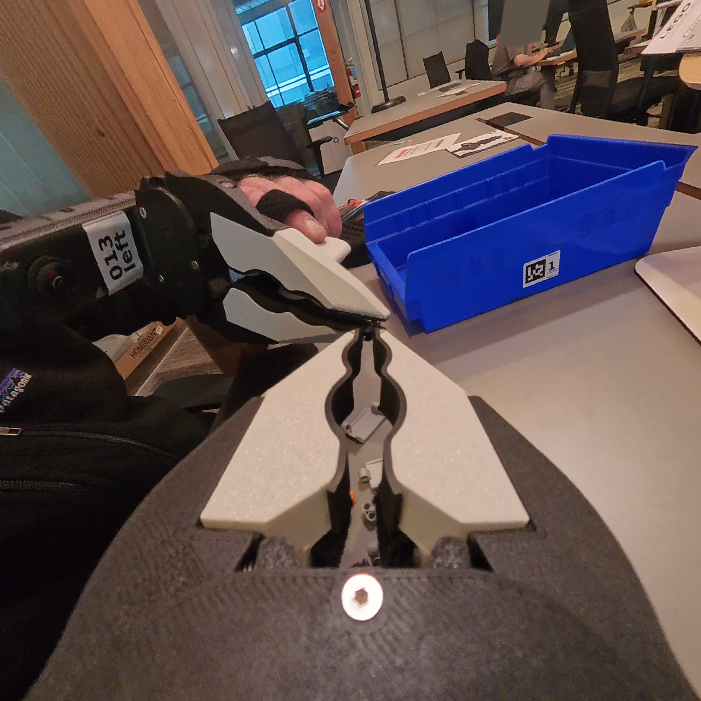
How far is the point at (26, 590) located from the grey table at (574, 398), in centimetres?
38.6 centimeters
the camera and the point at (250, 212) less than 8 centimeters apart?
no
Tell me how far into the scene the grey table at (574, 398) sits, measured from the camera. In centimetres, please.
25.8 centimeters
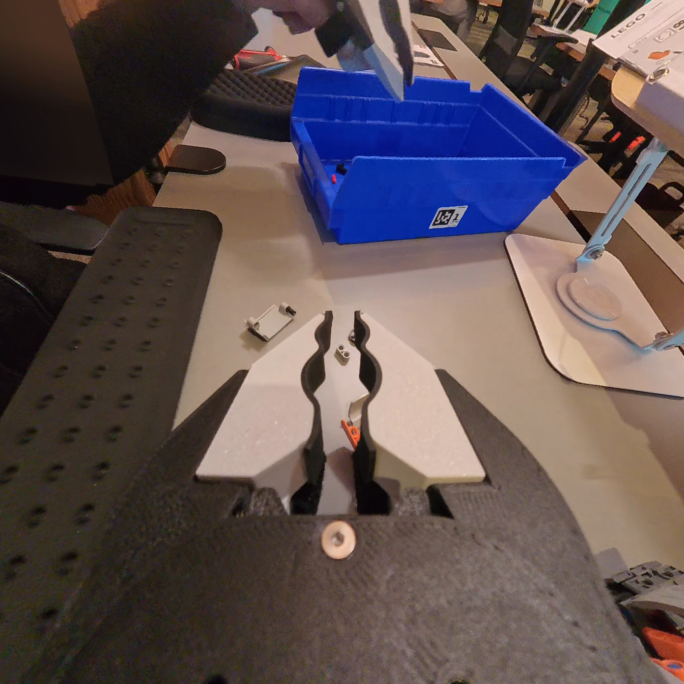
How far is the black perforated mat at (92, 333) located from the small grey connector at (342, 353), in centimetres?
19.2 centimeters
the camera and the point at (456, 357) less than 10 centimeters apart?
no
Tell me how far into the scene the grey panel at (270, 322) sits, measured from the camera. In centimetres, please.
26.6 centimeters
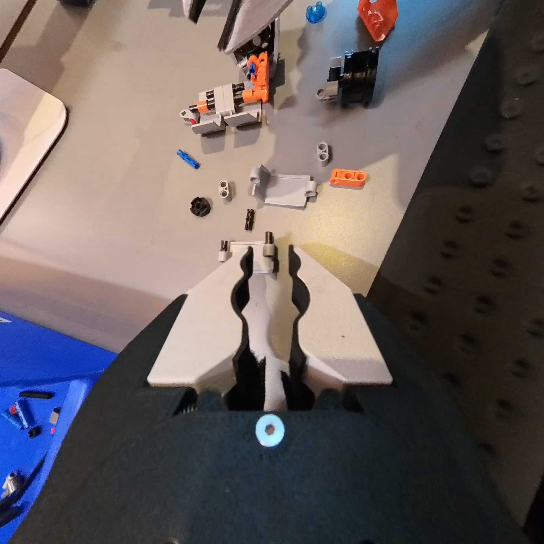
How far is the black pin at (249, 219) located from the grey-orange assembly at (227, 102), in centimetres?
9.9 centimeters
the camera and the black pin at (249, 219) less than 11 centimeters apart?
no
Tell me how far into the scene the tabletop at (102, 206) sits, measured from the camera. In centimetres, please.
21.1 centimeters
